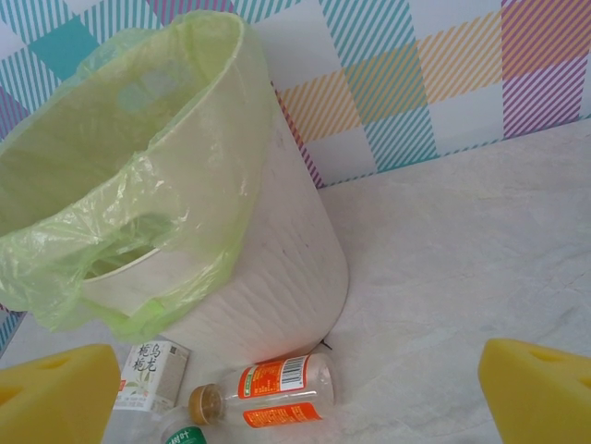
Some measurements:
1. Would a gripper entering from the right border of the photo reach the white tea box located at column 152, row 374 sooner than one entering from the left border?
no
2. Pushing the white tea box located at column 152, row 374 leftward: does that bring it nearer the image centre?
no
